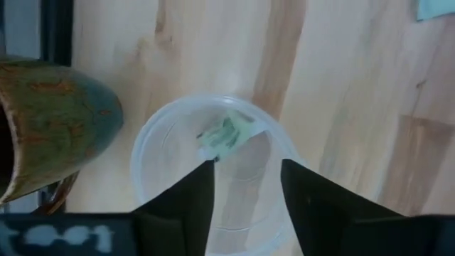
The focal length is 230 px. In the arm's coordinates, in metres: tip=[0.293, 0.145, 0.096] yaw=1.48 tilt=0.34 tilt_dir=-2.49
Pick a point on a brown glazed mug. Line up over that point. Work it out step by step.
Brown glazed mug: at (62, 116)
Spot straight below the gripper: (267, 139)
Error right in the picture ≈ -0.130 m
Error up in the picture ≈ 0.025 m
Picture right, in the arm's axes = (cos(yaw), sin(yaw)) = (cos(1.48), sin(1.48)) = (0.091, 0.996)
Picture up, in the arm's axes = (-sin(yaw), cos(yaw)) = (-0.996, 0.091)
Move = error right × picture right + error up × picture up = -0.130 × (0.091, 0.996) + 0.025 × (-0.996, 0.091) = (-0.037, -0.127) m
Goal = tip + move = (0.293, 0.145) + (-0.037, -0.127) = (0.256, 0.018) m
Distance to move = √((-0.037)² + (-0.127)²) = 0.132 m
Lined up already (within 0.02 m)? 0.132 ≥ 0.02, so no
